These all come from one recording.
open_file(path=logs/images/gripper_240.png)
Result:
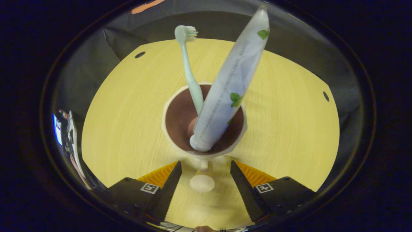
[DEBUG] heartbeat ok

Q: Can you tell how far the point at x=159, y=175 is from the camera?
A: Around 9.5 centimeters.
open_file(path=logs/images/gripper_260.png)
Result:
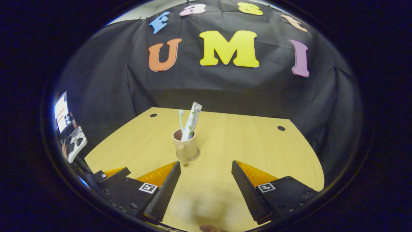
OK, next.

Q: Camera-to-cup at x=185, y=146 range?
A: Around 30.1 centimeters.
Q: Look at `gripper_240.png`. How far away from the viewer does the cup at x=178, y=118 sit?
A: Around 12.1 centimeters.
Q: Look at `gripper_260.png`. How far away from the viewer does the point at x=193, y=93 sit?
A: Around 64.3 centimeters.
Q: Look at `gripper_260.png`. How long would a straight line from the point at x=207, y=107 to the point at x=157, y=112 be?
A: Around 38.1 centimeters.
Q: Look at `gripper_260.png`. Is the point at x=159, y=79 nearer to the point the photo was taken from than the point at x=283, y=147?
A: No.
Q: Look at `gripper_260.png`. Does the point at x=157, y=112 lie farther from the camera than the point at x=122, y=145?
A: Yes.
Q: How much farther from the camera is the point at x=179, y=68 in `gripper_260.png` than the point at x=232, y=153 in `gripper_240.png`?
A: 42.7 centimeters.
